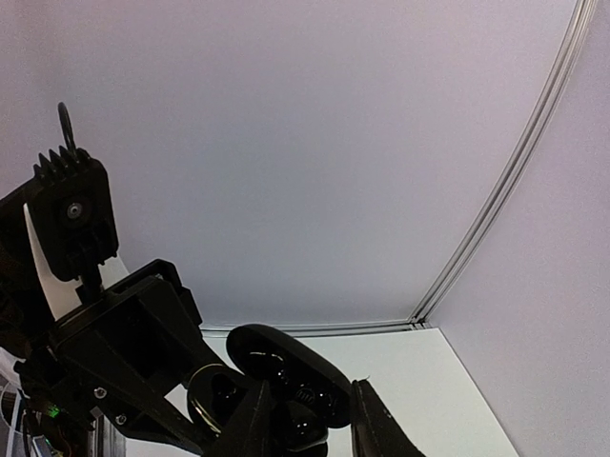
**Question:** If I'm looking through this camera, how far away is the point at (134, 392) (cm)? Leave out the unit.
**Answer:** 10.0

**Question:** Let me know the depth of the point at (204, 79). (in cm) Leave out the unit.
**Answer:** 37.0

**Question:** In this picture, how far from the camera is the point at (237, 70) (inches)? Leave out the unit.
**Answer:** 14.8

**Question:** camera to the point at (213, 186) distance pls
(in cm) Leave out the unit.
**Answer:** 46.1

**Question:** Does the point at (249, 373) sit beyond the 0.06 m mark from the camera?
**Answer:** Yes

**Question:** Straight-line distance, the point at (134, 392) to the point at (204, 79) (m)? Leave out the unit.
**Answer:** 0.374

